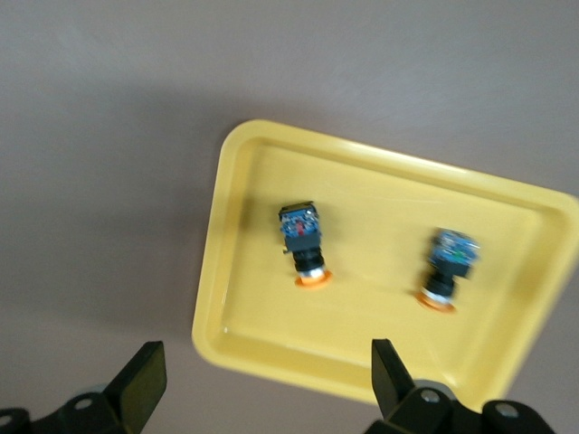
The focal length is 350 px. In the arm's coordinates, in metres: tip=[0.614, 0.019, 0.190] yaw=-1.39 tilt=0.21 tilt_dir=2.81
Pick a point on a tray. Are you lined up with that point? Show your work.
Tray: pixel (235, 181)
Where the gripper would land: (296, 229)
Offset right in the image ≈ -0.058 m
Offset up in the image ≈ 0.043 m
Image right, in the arm's axes = (cos(yaw), sin(yaw)) = (cos(-1.39), sin(-1.39)) = (0.180, -0.984)
Image up, in the arm's axes = (-sin(yaw), cos(yaw)) = (0.984, 0.180)
Move = offset right * image right + offset up * image up = -0.058 * (0.180, -0.984) + 0.043 * (0.984, 0.180) = (0.032, 0.065) m
Goal = tip + move = (0.614, 0.019) + (0.032, 0.065) = (0.646, 0.084) m
Distance to move = sqrt(0.032^2 + 0.065^2) = 0.072 m
Lined up (within 0.02 m)? 0.072 >= 0.02, so no
